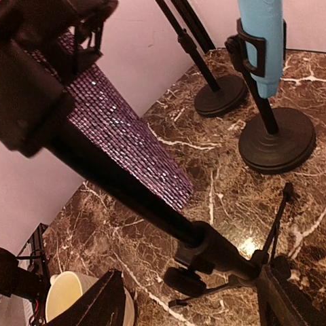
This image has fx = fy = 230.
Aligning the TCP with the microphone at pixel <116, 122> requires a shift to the left.
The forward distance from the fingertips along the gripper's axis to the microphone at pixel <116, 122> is 2.4 inches.
